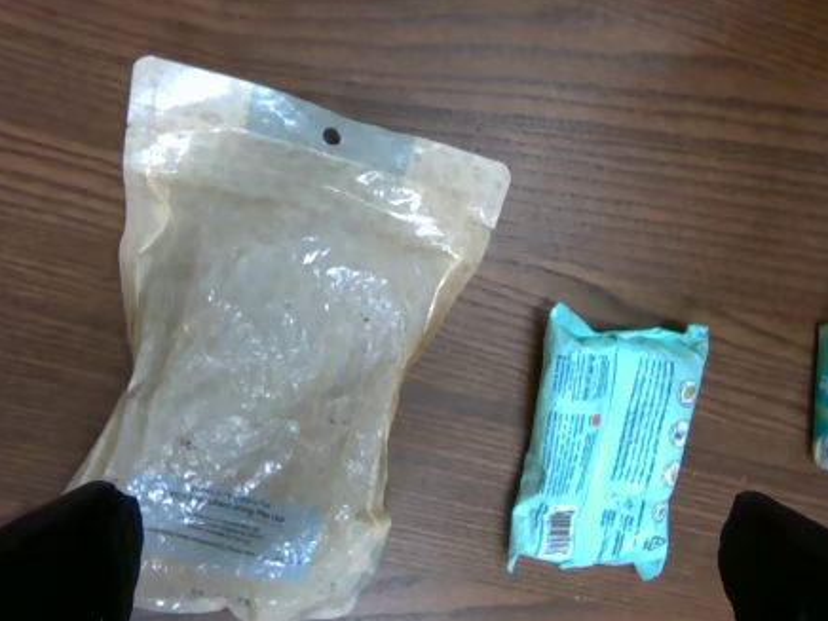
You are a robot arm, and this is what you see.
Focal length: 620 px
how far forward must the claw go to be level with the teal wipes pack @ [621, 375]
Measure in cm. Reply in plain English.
The approach-axis offset between the TCP and the teal wipes pack @ [621, 375] is 16.2 cm.

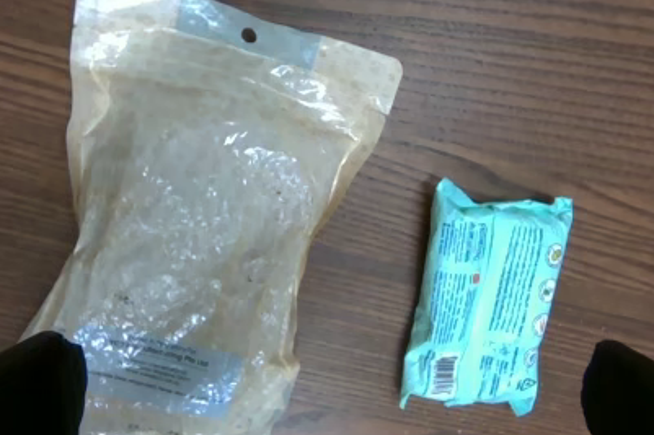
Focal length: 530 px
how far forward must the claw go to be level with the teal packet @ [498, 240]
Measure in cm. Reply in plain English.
The approach-axis offset between the TCP and the teal packet @ [498, 240] is 16.2 cm.

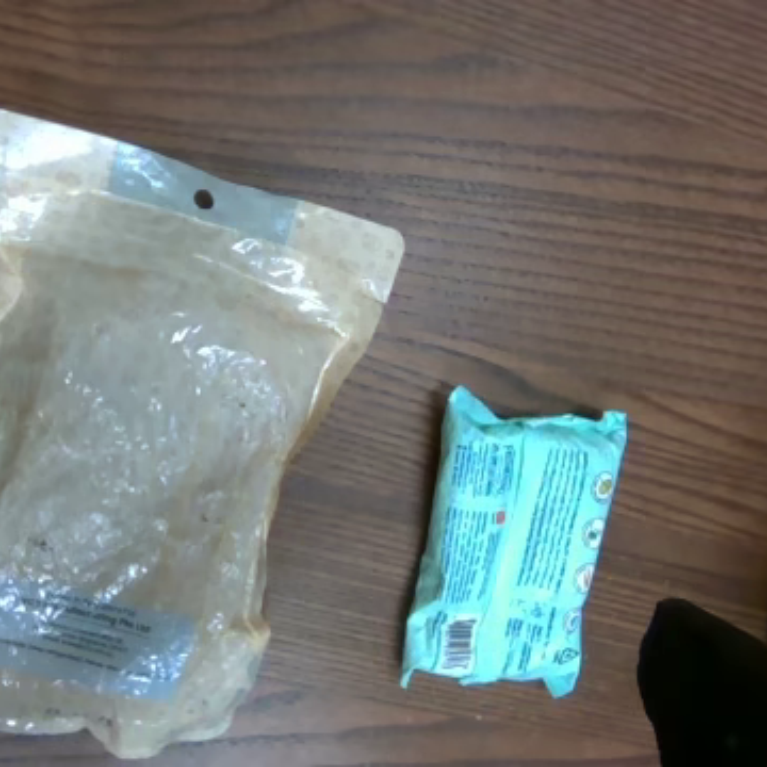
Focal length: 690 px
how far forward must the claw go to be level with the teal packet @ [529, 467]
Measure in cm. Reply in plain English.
The approach-axis offset between the TCP and the teal packet @ [529, 467] is 16.2 cm.

